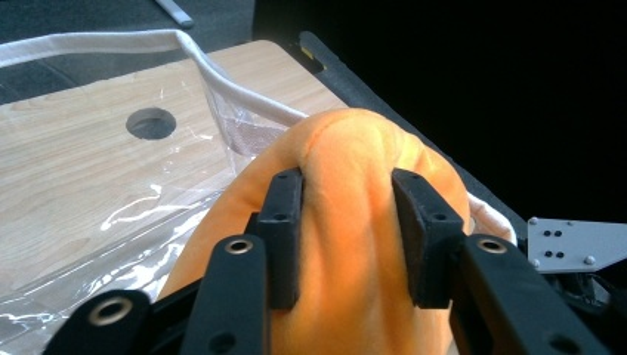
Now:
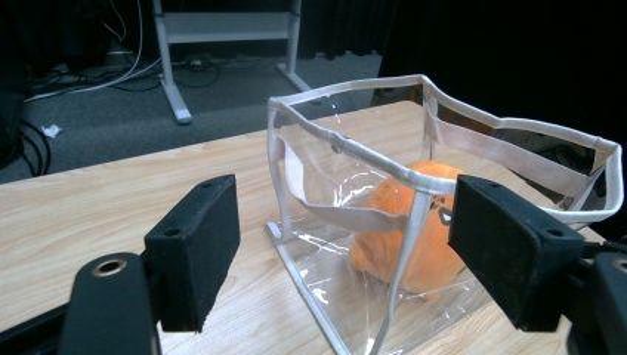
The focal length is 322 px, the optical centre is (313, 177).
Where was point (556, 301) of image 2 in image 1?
on the gripper
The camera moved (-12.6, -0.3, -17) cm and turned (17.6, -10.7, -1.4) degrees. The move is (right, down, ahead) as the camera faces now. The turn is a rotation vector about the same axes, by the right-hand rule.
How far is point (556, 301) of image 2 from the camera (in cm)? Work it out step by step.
Match in image 1: it moves with the camera, so can't triangulate
Depth by eye: about 6.9 cm
